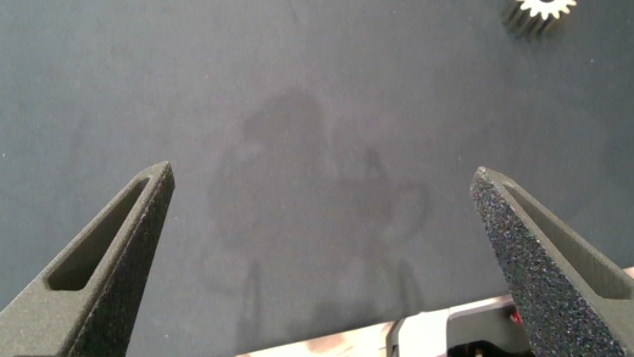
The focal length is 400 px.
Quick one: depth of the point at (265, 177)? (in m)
About 0.295m.
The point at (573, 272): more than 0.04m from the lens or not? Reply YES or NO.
YES
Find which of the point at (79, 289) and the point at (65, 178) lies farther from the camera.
I think the point at (65, 178).
